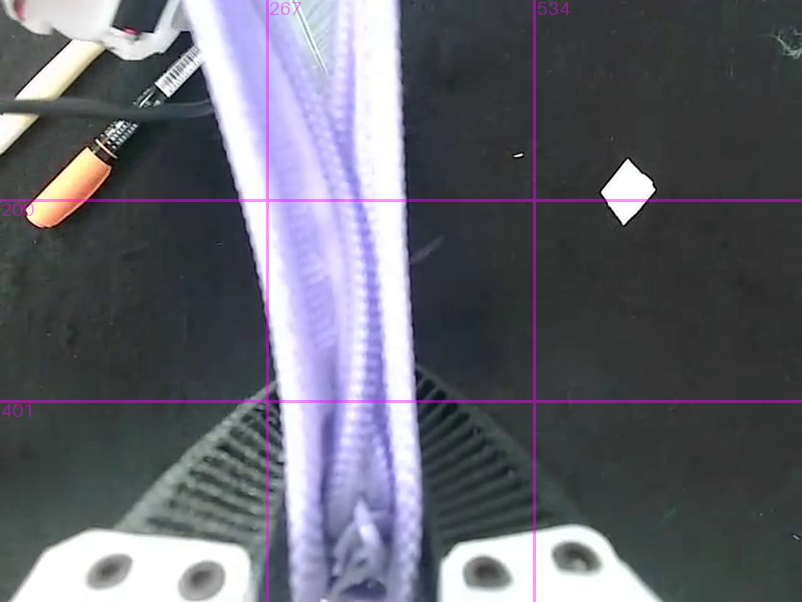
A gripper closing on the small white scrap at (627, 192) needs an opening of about 2.3 cm.
